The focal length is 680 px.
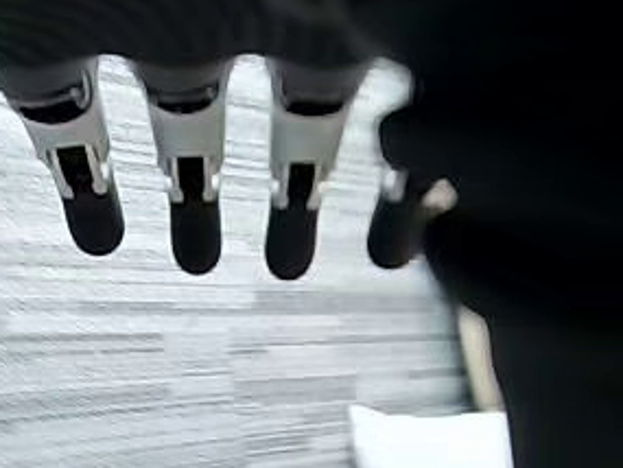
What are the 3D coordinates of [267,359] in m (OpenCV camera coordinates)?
(-0.055, 0.155, 0.834)

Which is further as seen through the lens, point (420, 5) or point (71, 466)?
point (71, 466)

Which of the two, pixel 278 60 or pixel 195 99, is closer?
pixel 278 60

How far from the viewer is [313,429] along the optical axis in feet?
2.756

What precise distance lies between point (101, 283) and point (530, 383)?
0.716 metres

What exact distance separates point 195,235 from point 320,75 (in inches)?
3.59

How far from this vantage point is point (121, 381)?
28.00 inches

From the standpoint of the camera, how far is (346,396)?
0.890 meters

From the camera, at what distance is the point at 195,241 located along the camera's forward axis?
0.192 m

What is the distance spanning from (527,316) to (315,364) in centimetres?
83.0

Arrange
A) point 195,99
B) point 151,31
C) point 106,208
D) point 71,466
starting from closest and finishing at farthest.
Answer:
point 151,31 < point 195,99 < point 106,208 < point 71,466

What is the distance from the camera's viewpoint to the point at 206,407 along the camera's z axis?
761 millimetres

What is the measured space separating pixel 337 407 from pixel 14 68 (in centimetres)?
81.3

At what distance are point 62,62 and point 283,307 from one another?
0.779 metres

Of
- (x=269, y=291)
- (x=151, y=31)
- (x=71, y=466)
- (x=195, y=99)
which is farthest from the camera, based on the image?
(x=269, y=291)

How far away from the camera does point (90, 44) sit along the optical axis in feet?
0.311

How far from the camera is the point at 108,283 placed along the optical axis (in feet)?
2.423

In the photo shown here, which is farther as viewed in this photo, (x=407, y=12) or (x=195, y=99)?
(x=195, y=99)

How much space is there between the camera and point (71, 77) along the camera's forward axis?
0.374ft

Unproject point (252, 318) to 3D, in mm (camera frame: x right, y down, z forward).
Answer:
(-73, 104, 841)

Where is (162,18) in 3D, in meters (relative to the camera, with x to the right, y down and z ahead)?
(-0.018, -0.025, 0.088)

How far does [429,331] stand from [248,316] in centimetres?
32.4

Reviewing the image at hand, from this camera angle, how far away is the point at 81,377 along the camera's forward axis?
0.686 metres
